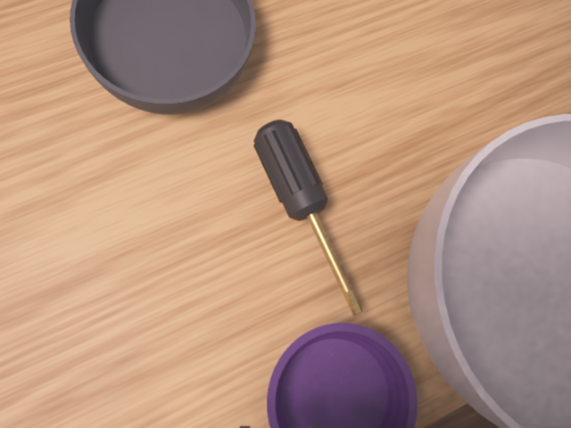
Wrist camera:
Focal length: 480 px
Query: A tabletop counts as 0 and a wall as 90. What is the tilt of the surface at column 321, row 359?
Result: 0°
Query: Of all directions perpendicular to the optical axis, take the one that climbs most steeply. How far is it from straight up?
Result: 77°
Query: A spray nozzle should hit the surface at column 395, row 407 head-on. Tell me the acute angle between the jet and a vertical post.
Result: 75°
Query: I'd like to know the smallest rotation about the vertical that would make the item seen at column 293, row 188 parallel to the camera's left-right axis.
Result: 65°
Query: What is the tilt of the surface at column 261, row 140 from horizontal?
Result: 53°
